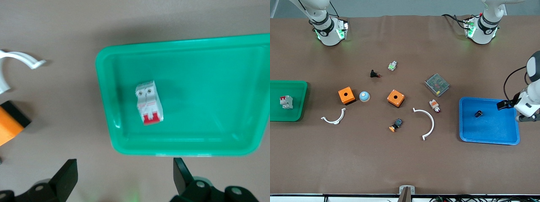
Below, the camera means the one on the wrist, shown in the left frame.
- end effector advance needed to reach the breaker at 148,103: 138 millimeters.
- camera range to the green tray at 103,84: 331 millimeters.
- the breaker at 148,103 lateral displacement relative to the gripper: Right by 35 millimeters.
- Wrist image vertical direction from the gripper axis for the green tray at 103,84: Up.
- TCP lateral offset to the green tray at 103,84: Left by 53 millimeters.
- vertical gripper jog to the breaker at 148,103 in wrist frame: Up by 41 millimeters.
